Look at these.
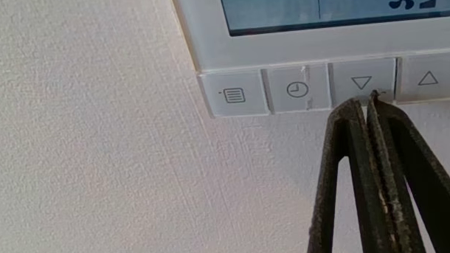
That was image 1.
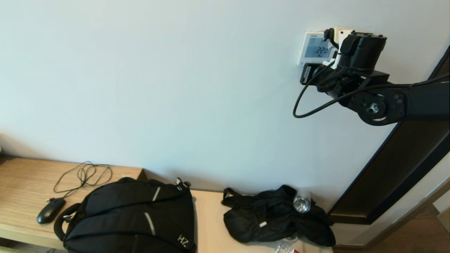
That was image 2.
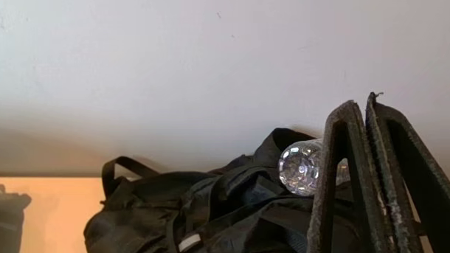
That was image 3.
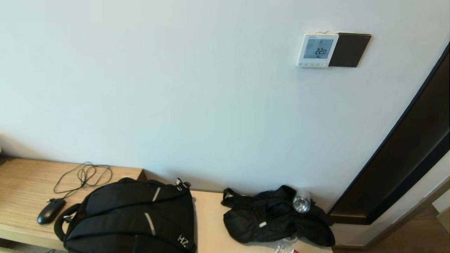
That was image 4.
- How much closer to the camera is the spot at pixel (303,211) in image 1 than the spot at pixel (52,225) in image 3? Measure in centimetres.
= 71.7
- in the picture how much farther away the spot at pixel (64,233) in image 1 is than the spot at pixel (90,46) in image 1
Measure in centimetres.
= 5.9
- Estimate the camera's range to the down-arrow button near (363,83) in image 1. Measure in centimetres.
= 11.2
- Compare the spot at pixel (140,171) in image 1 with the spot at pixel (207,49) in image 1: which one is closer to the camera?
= spot at pixel (207,49) in image 1
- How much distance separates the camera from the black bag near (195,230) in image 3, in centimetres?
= 72.3
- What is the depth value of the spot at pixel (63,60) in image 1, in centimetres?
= 14.1
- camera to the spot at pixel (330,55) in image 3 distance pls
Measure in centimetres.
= 69.7
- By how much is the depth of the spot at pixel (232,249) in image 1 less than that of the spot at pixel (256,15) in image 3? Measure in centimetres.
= 47.3
